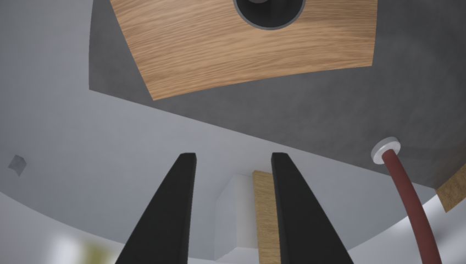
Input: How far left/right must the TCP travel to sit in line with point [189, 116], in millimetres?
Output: left: 83
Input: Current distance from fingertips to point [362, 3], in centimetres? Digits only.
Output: 32.8
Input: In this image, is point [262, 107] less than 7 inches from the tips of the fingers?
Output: No.
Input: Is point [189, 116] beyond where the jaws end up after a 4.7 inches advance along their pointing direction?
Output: Yes.
